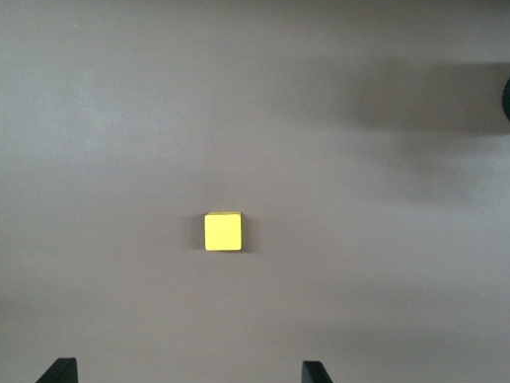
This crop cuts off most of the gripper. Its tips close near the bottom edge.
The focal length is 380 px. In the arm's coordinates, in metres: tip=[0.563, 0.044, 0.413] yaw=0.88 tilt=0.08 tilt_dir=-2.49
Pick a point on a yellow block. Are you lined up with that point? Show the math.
Yellow block: pixel (223, 225)
Where the gripper would land: (229, 248)
Offset right in the image ≈ -0.008 m
Offset up in the image ≈ 0.032 m
Image right, in the arm's axes = (cos(yaw), sin(yaw)) = (cos(0.88), sin(0.88)) = (0.637, 0.771)
Image up, in the arm's axes = (-sin(yaw), cos(yaw)) = (-0.771, 0.637)
Move = offset right × image right + offset up × image up = -0.008 × (0.637, 0.771) + 0.032 × (-0.771, 0.637) = (-0.030, 0.014) m
New position = tip + move = (0.563, 0.044) + (-0.030, 0.014) = (0.533, 0.058) m
Length of the move = √((-0.030)² + 0.014²) = 0.033 m
Lined up (within 0.02 m)? 0.033 ≥ 0.02, so no
